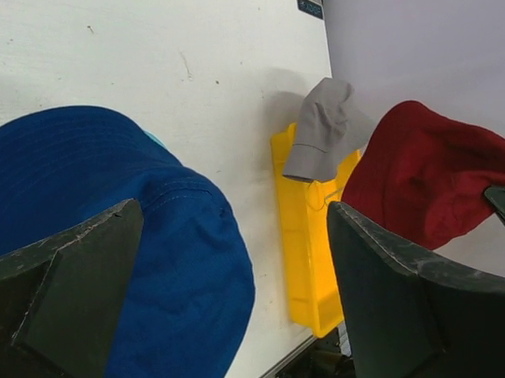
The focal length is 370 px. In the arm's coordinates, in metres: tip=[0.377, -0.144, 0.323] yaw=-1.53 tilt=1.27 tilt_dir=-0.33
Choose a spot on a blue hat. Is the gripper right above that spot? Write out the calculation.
Blue hat: pixel (57, 166)
Where the gripper would land: (0, 229)
Error right in the picture ≈ -0.015 m (as if seen from straight overhead; perspective puts the point's pixel right of the landing spot)
Error up in the picture ≈ 0.036 m
Picture right, in the arm's axes = (cos(yaw), sin(yaw)) = (cos(-1.53), sin(-1.53)) = (0.041, -0.999)
Picture up, in the arm's axes = (-sin(yaw), cos(yaw)) = (0.999, 0.041)
Move = error right × picture right + error up × picture up = -0.015 × (0.041, -0.999) + 0.036 × (0.999, 0.041) = (0.035, 0.016) m
New position = tip + move = (0.377, -0.144) + (0.035, 0.016) = (0.412, -0.128) m
Distance to move = √(0.035² + 0.016²) = 0.038 m
Lined up (within 0.02 m)? 0.038 ≥ 0.02, so no
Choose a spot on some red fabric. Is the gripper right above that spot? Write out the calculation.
Red fabric: pixel (424, 173)
Where the gripper would land: (0, 229)
Error right in the picture ≈ 0.360 m
Error up in the picture ≈ 0.072 m
Picture right, in the arm's axes = (cos(yaw), sin(yaw)) = (cos(-1.53), sin(-1.53)) = (0.041, -0.999)
Picture up, in the arm's axes = (-sin(yaw), cos(yaw)) = (0.999, 0.041)
Move = error right × picture right + error up × picture up = 0.360 × (0.041, -0.999) + 0.072 × (0.999, 0.041) = (0.087, -0.357) m
New position = tip + move = (0.377, -0.144) + (0.087, -0.357) = (0.464, -0.501) m
Distance to move = √(0.087² + (-0.357)²) = 0.367 m
Lined up (within 0.02 m)? 0.367 ≥ 0.02, so no
